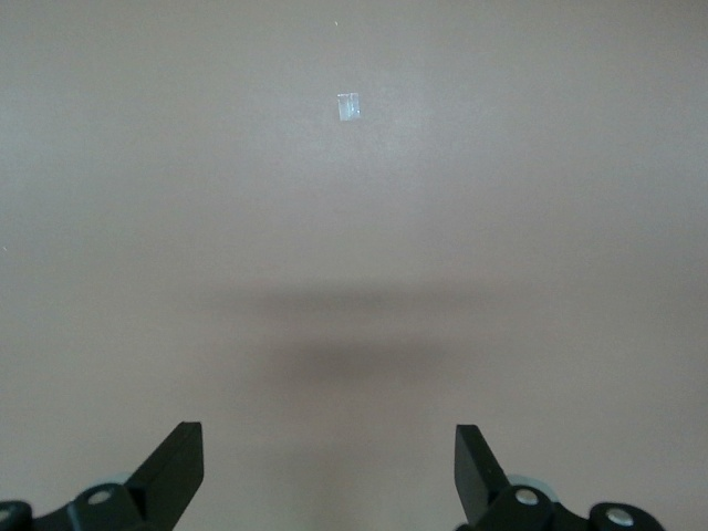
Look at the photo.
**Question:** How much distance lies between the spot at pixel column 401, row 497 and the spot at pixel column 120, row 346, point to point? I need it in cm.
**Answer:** About 43.6cm.

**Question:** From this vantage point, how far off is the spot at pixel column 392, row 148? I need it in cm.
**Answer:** About 52.0cm.

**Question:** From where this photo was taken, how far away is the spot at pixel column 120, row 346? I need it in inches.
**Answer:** About 22.5in.

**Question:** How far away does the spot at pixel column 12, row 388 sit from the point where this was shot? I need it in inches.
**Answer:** About 23.1in.

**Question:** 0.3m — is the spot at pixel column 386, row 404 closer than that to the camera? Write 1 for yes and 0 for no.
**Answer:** 0

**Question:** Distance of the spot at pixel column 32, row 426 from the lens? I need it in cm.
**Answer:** About 59.4cm.

